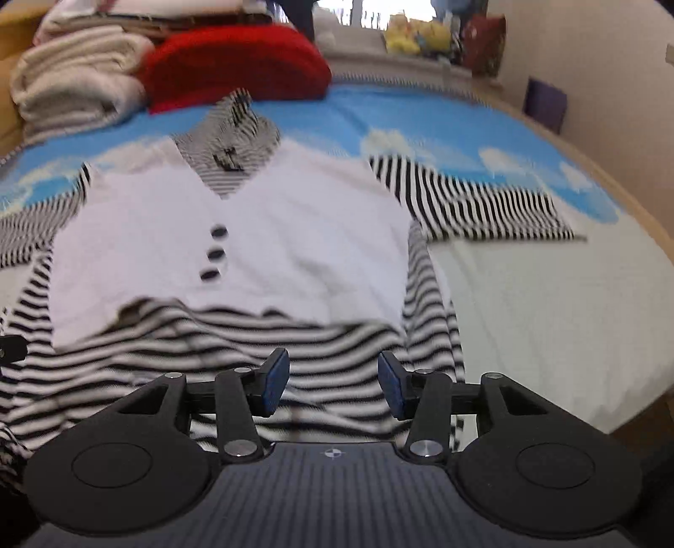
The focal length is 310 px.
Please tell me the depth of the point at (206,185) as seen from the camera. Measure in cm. 43.3
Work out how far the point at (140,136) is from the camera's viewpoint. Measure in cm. 60.9
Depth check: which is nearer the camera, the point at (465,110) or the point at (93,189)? point at (93,189)
